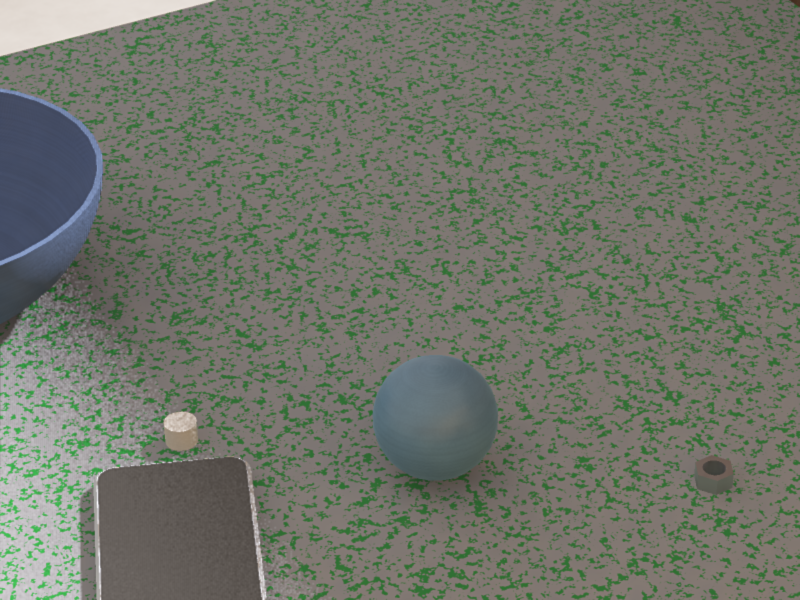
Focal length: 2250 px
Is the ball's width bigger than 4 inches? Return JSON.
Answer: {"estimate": false}
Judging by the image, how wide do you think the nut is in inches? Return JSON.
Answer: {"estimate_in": 0.7}
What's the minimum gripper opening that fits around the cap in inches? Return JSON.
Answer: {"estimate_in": 0.6}
